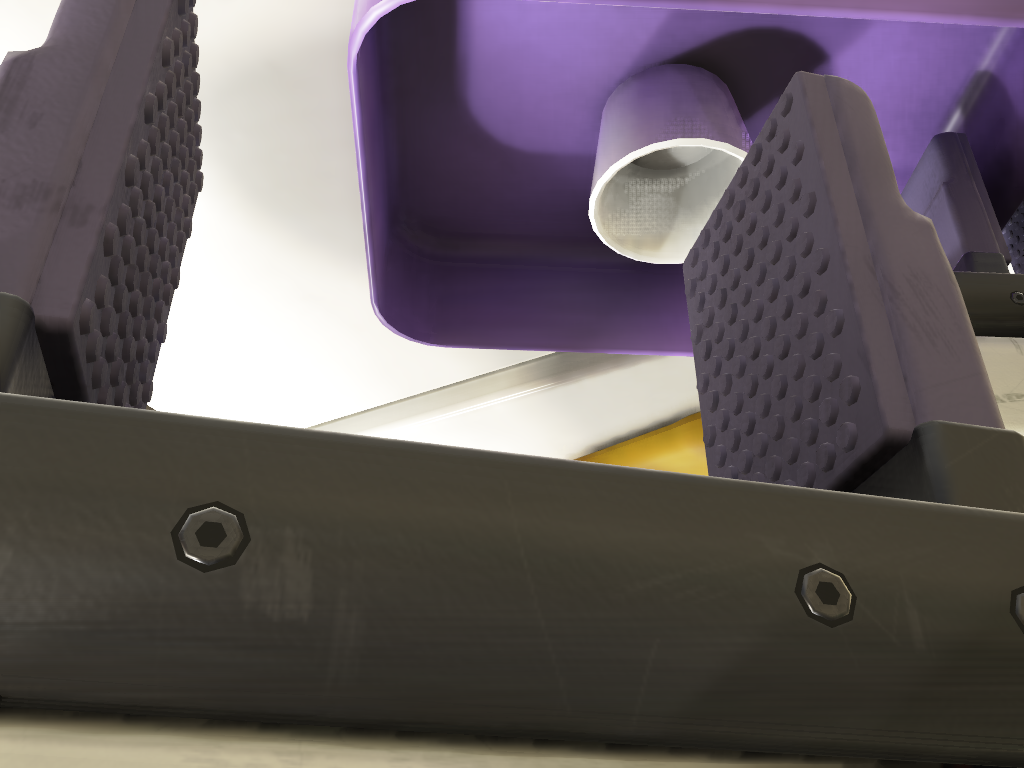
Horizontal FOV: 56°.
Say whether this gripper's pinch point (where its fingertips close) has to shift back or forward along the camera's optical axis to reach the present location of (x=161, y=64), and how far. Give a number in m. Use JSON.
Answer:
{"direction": "back", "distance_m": 0.029}

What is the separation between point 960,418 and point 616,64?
0.241 meters

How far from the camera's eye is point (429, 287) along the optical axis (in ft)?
1.208

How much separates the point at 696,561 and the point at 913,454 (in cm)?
3.2

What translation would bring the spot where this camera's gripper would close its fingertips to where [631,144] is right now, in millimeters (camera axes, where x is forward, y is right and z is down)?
(160, 40, -38)

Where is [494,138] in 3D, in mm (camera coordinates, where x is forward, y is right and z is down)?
(334, -6, -84)

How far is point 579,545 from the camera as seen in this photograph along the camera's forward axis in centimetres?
6.8

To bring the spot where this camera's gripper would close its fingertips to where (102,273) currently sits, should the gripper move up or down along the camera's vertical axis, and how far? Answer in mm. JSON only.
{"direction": "down", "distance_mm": 24}

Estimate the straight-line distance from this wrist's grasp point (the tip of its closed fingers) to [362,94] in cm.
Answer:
14.9

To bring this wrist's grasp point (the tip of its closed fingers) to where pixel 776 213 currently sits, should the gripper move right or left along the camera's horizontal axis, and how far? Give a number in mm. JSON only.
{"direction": "right", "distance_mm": 36}

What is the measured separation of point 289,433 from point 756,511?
3.5 centimetres

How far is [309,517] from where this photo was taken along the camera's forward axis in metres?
0.065

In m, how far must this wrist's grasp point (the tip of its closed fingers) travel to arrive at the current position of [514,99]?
0.203

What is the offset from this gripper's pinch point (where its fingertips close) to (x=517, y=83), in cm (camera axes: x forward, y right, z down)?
(18.8, 0.6, -6.4)

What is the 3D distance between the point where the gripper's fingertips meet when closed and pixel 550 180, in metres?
0.228

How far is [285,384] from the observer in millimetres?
470

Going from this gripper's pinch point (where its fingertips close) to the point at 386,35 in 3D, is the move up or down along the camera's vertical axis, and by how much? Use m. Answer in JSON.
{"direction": "up", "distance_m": 0.074}

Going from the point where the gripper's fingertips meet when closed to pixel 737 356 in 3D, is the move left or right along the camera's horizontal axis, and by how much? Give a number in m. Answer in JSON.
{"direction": "right", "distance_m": 0.033}

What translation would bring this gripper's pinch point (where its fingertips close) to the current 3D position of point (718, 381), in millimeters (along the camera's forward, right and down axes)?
(2, 32, 33)

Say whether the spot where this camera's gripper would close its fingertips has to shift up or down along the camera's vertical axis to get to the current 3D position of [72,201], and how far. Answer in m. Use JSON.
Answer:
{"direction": "down", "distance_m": 0.018}
